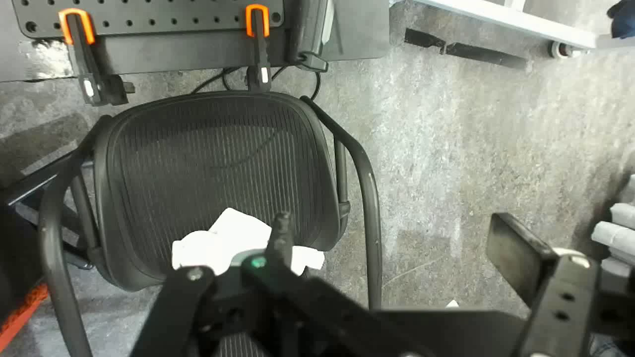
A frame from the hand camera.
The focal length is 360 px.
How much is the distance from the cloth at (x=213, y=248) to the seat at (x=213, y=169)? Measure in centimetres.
~17.4 cm
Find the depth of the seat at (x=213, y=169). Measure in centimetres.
Close to 81.3 cm.
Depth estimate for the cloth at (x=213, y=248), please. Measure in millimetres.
Maybe 789 mm.
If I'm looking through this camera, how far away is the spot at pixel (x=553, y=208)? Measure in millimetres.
It's 1680 mm away.
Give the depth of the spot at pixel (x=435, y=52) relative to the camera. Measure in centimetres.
About 135.3 cm from the camera.
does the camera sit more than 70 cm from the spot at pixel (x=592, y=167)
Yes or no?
yes
